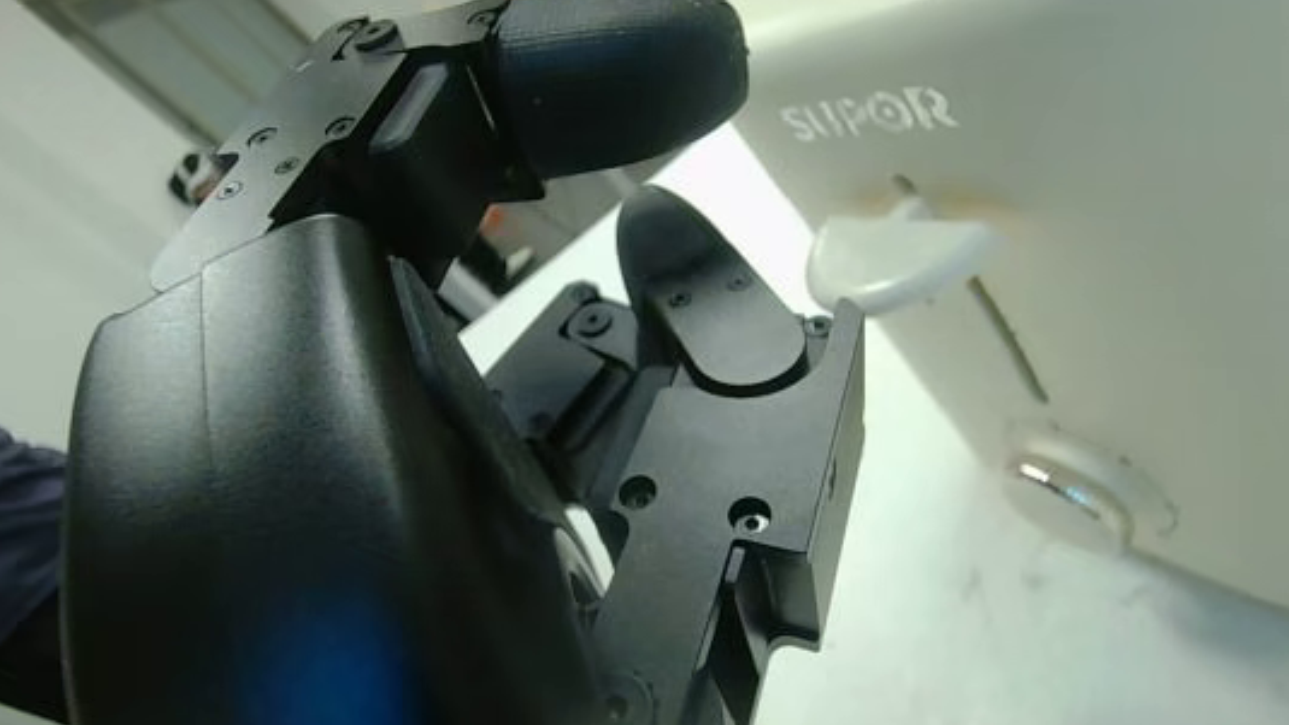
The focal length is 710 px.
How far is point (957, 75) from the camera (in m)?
0.10
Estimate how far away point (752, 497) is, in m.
0.06
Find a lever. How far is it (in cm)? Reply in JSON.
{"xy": [907, 251], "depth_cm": 11.8}
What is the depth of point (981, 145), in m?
0.10
